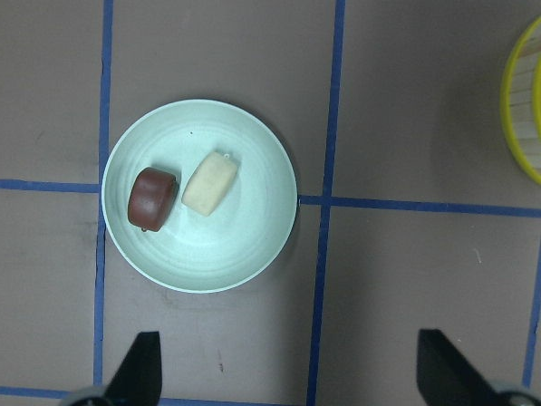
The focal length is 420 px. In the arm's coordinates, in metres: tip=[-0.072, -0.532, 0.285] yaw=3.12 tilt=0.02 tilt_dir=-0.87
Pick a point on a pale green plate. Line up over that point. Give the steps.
Pale green plate: pixel (199, 254)
Spot straight below the gripper: (268, 218)
Error right in the picture: about -0.075 m
Error up in the picture: about -0.039 m
Picture right, in the arm's axes = (cos(yaw), sin(yaw)) = (cos(3.12), sin(3.12)) = (-1.000, 0.022)
Picture up, in the arm's axes = (-sin(yaw), cos(yaw)) = (-0.022, -1.000)
Move = error right * picture right + error up * picture up = -0.075 * (-1.000, 0.022) + (-0.039) * (-0.022, -1.000) = (0.076, 0.037) m
New position = tip + move = (-0.072, -0.532) + (0.076, 0.037) = (0.004, -0.495) m
Distance to move = sqrt(0.076^2 + 0.037^2) = 0.085 m
Lined up before the move (within 0.02 m)? 0.085 >= 0.02, so no
